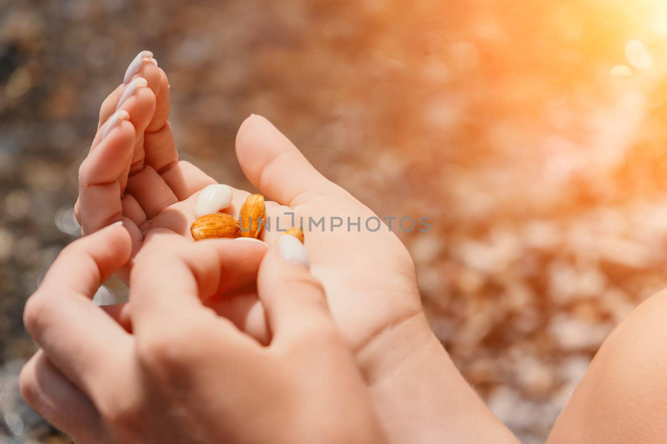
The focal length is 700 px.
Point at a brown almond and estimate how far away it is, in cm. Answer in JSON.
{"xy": [215, 227], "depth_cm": 30.3}
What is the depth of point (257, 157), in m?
0.352
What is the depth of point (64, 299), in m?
0.233
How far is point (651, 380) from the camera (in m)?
0.269
